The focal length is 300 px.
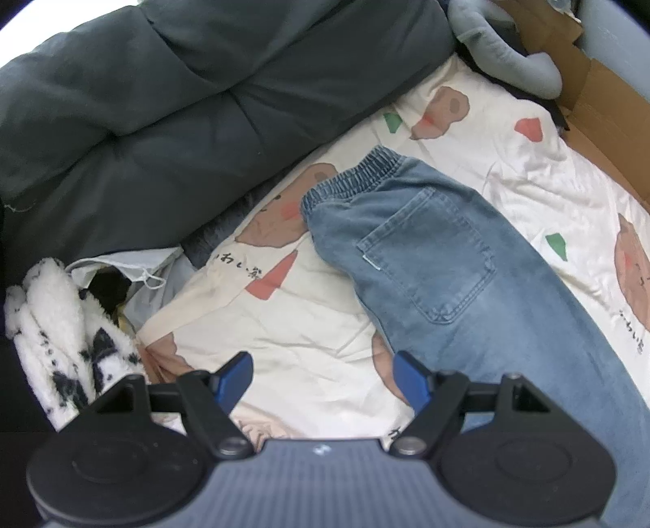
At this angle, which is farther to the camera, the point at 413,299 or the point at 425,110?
the point at 425,110

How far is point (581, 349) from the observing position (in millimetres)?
308

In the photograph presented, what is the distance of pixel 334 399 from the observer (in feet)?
1.147

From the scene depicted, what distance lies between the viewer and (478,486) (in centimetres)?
4.7

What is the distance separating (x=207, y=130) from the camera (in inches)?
14.19

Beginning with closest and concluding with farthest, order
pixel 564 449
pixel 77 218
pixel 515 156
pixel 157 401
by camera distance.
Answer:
1. pixel 564 449
2. pixel 157 401
3. pixel 77 218
4. pixel 515 156

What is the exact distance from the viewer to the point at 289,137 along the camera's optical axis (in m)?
0.421

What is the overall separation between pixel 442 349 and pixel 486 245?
15.5 cm

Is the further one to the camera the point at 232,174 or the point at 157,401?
the point at 232,174

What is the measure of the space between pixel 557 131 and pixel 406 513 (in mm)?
705

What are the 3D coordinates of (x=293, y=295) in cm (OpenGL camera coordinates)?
(-4.0, -0.3, -40.4)

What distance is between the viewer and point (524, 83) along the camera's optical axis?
15.91 inches

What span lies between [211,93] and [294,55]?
124 millimetres

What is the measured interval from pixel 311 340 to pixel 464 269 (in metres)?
0.218

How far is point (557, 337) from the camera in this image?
0.321 meters

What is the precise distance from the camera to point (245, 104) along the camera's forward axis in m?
0.369

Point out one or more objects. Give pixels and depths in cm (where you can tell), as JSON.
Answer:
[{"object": "fuzzy black-and-white garment", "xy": [61, 325]}, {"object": "dark grey quilted cushion", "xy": [162, 102], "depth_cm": 29.8}, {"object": "cream printed sheet", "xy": [317, 325], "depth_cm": 38.5}]

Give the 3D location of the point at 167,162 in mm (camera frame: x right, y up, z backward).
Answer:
(-213, 177, -350)
